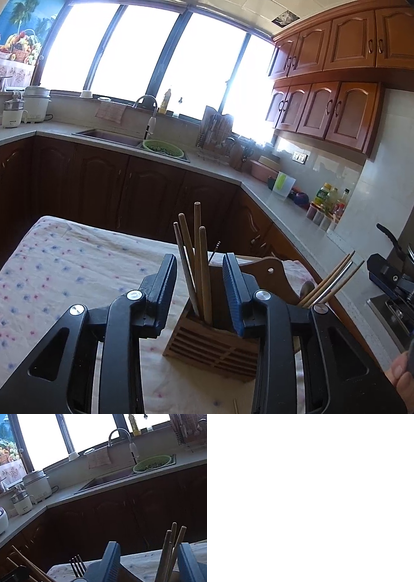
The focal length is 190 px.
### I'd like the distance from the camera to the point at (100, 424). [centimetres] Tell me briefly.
About 192 centimeters.

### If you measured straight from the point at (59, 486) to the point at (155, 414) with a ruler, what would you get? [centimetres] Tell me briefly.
About 127 centimeters.

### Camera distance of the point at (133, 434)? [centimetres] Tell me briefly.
Somewhere near 167 centimeters.

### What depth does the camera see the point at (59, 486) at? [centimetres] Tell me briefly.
211 centimeters or so.

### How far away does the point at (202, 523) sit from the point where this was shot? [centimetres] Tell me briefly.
Approximately 116 centimeters.

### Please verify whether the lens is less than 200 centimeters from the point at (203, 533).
Yes.

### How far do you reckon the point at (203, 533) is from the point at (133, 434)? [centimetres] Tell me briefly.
Somewhere around 107 centimeters.

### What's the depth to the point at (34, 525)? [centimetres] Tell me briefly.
139 centimeters, roughly.

